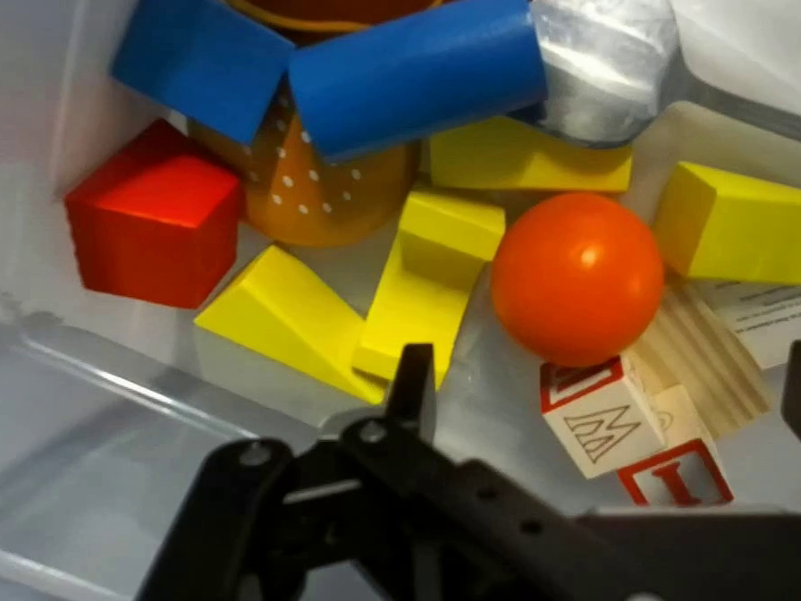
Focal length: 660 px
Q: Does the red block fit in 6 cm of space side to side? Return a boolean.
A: true
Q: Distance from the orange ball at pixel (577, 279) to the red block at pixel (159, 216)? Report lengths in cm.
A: 11.1 cm
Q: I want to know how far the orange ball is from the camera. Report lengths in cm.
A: 18.0 cm
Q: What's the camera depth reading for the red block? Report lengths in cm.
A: 16.9 cm
